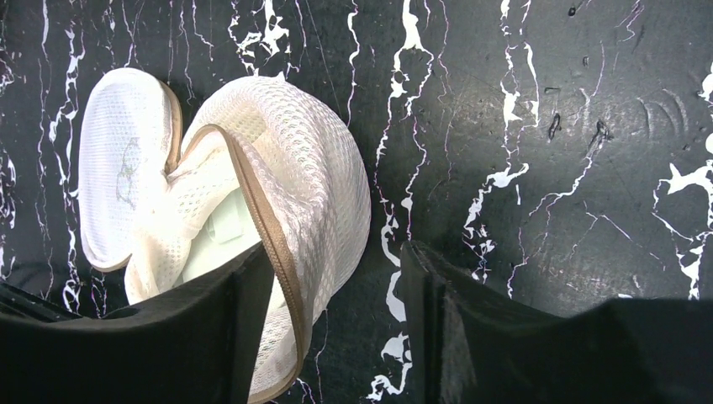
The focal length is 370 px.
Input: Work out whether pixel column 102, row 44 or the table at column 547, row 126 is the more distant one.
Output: pixel column 102, row 44
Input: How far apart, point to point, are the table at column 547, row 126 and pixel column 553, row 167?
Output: 2.2 cm
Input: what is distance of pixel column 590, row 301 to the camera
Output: 19.3 cm
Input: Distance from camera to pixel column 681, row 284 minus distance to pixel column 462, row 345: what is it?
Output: 10.6 cm
